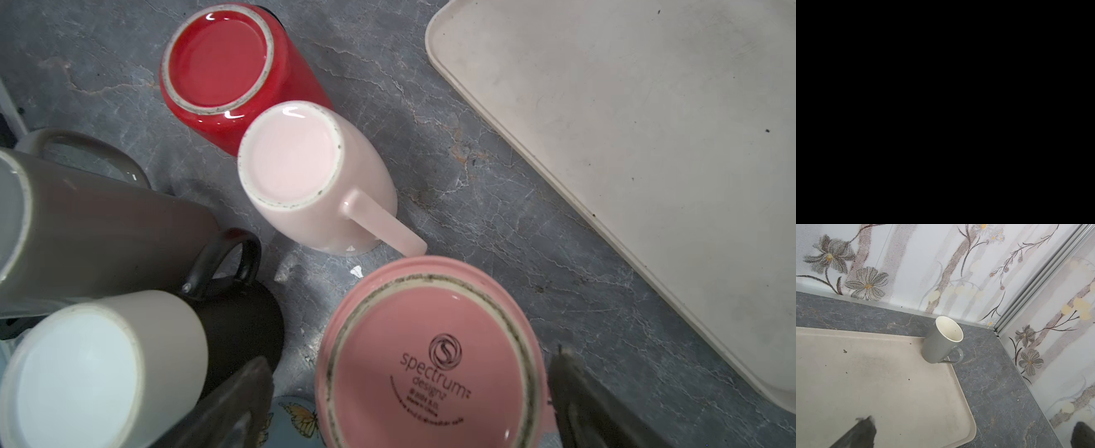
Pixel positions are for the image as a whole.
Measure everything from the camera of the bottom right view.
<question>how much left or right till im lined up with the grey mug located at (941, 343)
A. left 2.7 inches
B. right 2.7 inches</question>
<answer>A</answer>
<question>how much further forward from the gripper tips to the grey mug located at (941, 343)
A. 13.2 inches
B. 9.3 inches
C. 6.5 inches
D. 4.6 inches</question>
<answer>A</answer>
